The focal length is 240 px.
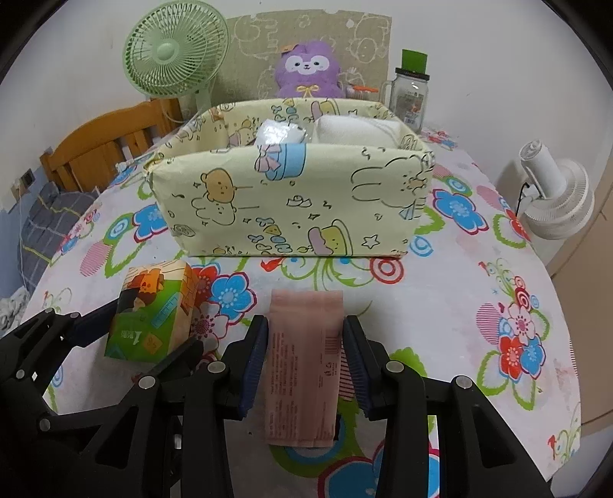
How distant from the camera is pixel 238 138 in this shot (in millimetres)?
237

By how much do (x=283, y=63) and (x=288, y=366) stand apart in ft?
1.773

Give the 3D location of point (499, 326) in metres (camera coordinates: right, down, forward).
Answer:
(0.164, 0.055, 0.144)

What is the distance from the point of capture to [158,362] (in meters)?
0.099

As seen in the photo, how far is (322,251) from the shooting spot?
0.599ft

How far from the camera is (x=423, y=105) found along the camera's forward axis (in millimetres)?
351

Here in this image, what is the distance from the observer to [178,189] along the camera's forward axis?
0.128m

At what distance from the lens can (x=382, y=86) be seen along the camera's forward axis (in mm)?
434

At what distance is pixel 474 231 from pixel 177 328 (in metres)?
0.292

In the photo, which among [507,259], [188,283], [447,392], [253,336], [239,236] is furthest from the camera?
[507,259]

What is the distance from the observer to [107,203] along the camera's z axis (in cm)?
28.0

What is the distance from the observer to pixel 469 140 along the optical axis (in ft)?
1.591

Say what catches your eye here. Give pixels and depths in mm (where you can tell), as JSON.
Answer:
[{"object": "glass jar", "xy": [410, 99]}, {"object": "storage box", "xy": [290, 207], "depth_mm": 147}, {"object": "folded white cloth", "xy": [352, 130], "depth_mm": 130}, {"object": "flat pink packet", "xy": [302, 364], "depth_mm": 109}, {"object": "fuzzy purple plush toy", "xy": [309, 69], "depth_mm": 356}]

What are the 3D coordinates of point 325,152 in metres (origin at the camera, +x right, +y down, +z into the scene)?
(0.011, -0.060, 0.119)

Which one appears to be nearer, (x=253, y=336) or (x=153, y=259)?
(x=253, y=336)

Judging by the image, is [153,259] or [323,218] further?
[153,259]

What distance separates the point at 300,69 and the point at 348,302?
1.506 feet

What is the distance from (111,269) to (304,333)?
0.227 meters
